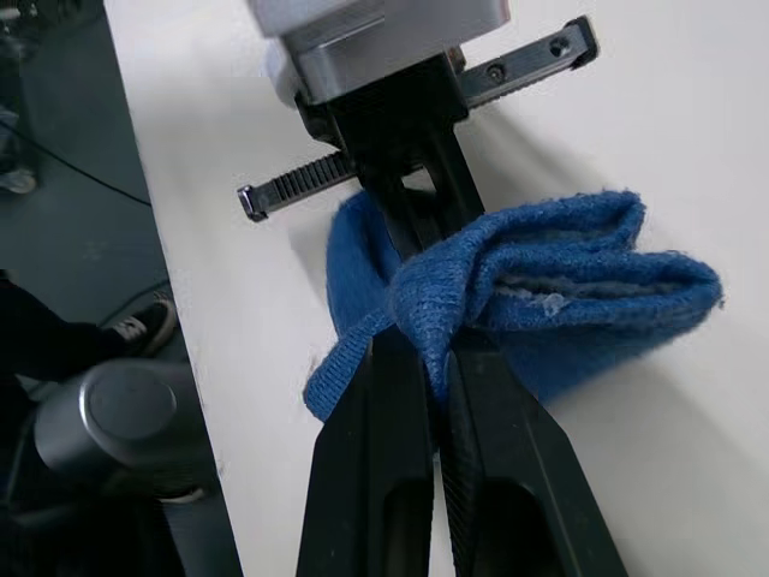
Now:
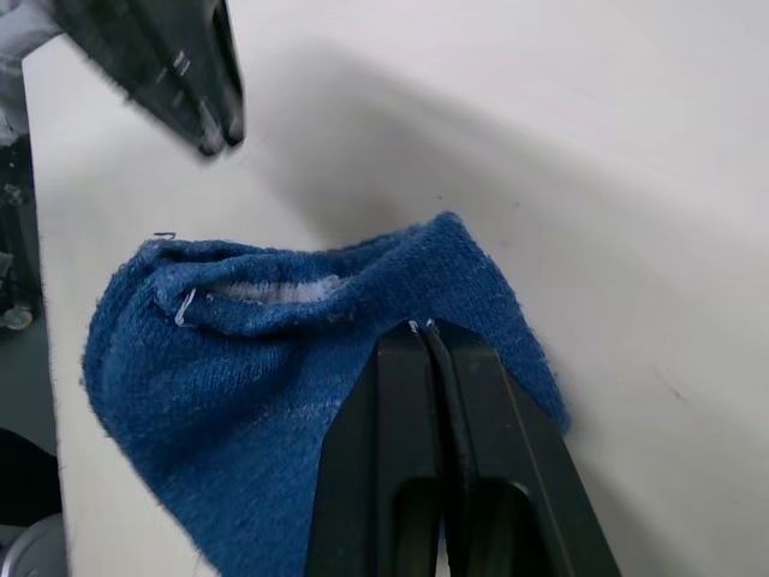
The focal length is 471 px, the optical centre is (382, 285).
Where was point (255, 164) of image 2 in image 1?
hidden
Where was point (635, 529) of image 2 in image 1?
[641, 408]
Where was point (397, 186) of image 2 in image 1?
[481, 123]
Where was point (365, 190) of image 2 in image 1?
hidden
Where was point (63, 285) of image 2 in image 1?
[160, 162]
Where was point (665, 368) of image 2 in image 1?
hidden
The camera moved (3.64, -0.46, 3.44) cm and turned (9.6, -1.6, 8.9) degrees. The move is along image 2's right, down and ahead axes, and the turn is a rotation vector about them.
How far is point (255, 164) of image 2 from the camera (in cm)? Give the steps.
Same point in image 1: hidden, so can't triangulate
Depth ≈ 22.6 cm
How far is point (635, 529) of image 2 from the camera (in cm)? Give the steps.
Same point in image 1: (641, 408)
Lens distortion: small
Corrected for the turn = (641, 408) rotated by (-9.6, 1.6, -8.9) degrees = (696, 453)
Disparity in y = 453 - 529 = -76 px
Pixels from centre = 453 - 285 = 168 px
Depth = (focal length × move down - pixels from centre × move ahead) / disparity = (471 × (-0.46) - 168 × 3.44) / (-76) = (-216.66 - 577.92) / (-76) = -794.58 / (-76) = 10.5 cm
